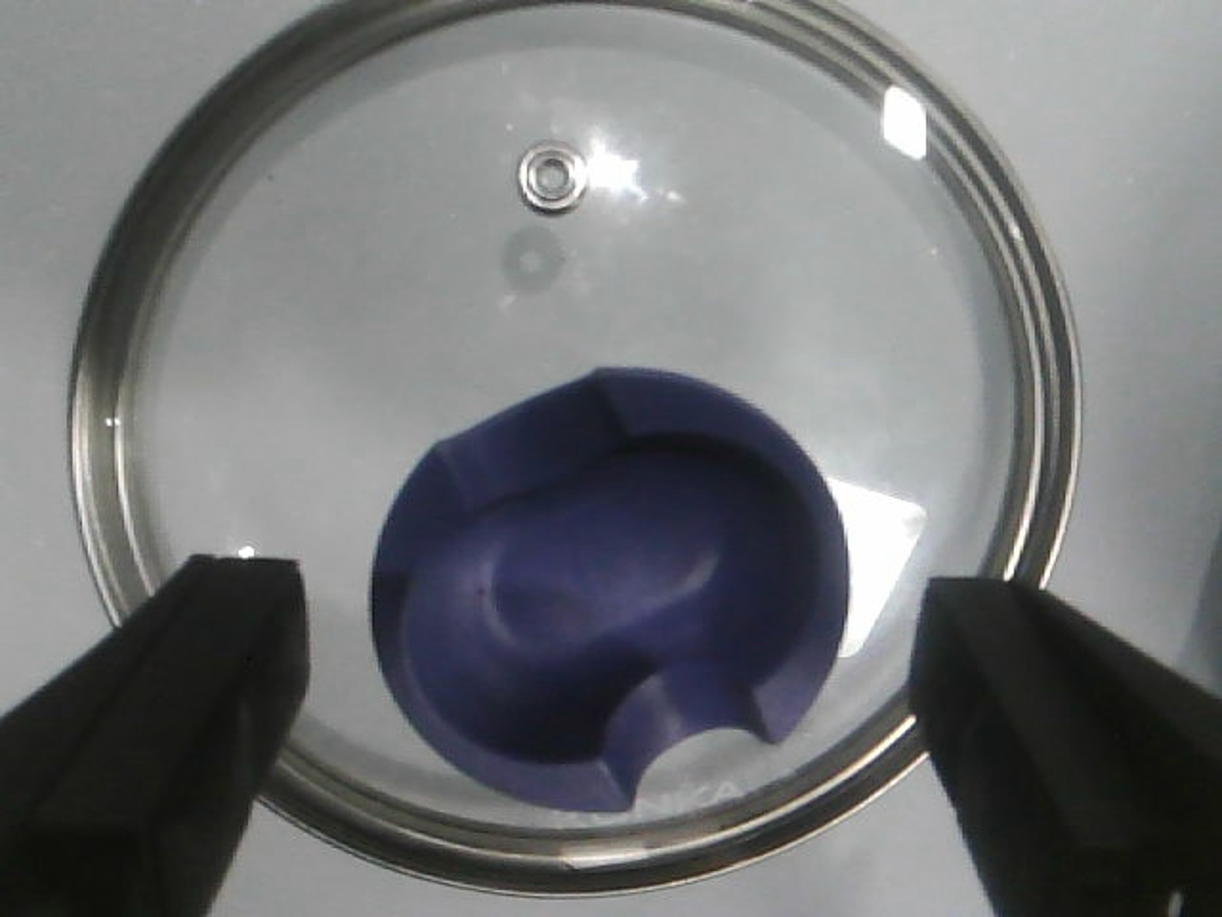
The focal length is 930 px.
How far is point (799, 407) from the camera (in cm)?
17.6
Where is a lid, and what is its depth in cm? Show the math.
Location: (434, 211)
Endpoints: (73, 446), (1074, 446)
Apparent size = 1074 - 73 = 1001 px
Actual size ≈ 18.1 cm
Depth = focal length * actual size / apparent size = 930 * 18.1 / 1001 = 16.8 cm
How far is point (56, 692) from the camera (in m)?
0.079
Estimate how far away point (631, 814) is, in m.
0.196
